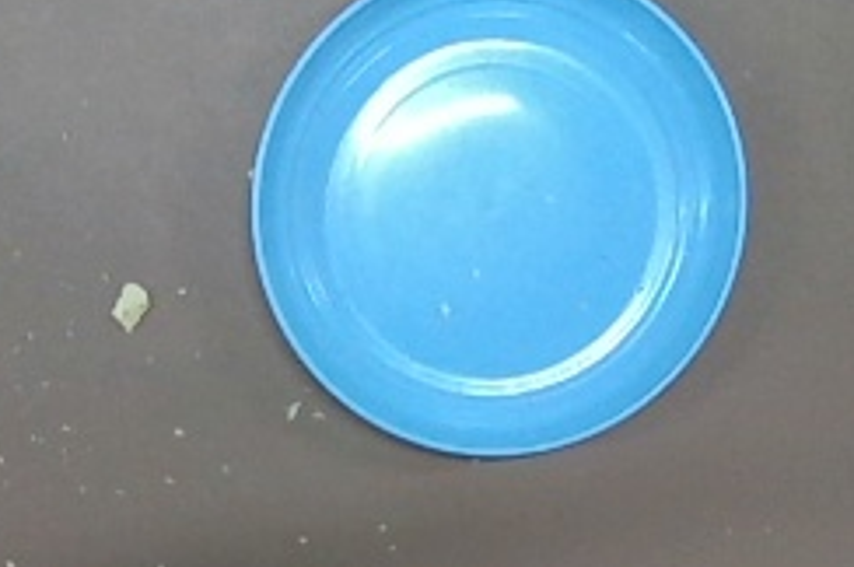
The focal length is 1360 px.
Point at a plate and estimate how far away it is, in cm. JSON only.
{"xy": [498, 180], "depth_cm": 55.3}
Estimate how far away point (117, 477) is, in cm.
58.2
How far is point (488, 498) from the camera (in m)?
0.585
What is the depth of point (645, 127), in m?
0.546
